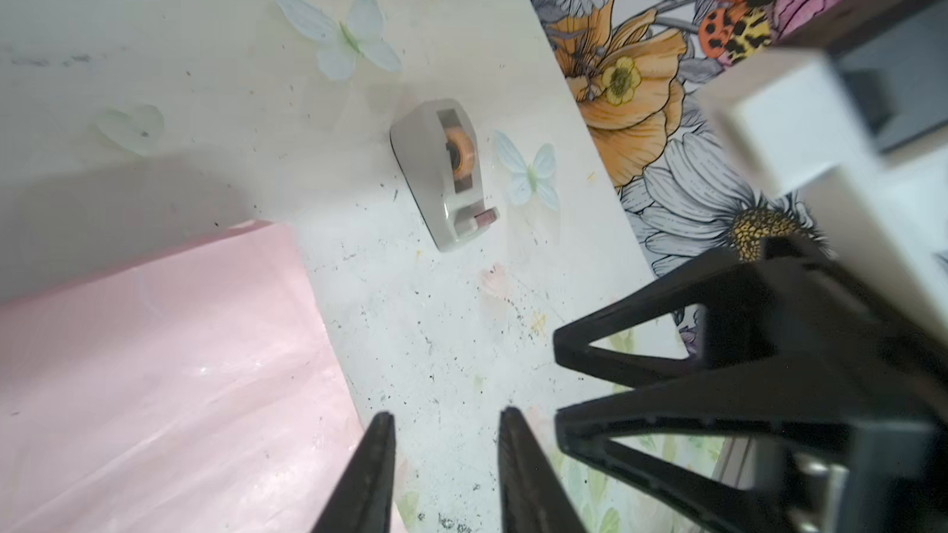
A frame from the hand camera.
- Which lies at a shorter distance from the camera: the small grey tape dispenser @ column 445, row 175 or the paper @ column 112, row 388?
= paper
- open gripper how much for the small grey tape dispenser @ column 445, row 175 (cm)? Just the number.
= 6.6
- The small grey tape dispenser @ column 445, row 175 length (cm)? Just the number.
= 11.2
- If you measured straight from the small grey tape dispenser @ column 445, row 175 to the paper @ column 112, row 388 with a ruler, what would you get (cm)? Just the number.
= 23.8
